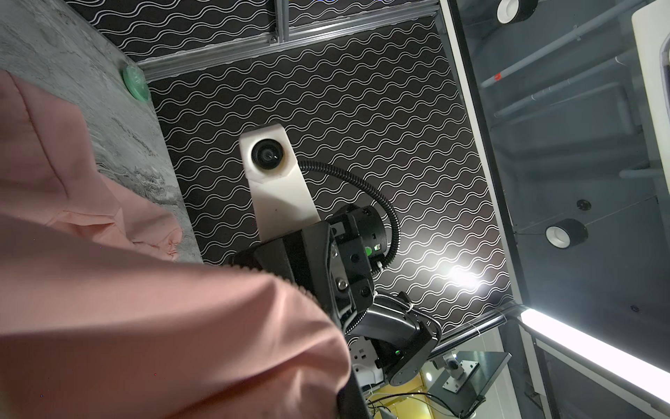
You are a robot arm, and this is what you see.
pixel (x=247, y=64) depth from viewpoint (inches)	26.9
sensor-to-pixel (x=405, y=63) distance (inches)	30.3
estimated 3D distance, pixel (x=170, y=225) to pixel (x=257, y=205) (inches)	17.9
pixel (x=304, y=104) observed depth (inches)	28.0
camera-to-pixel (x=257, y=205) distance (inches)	5.9
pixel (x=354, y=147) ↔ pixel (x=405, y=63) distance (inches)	12.7
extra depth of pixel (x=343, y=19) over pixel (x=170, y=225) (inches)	8.6
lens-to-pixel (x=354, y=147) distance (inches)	28.8
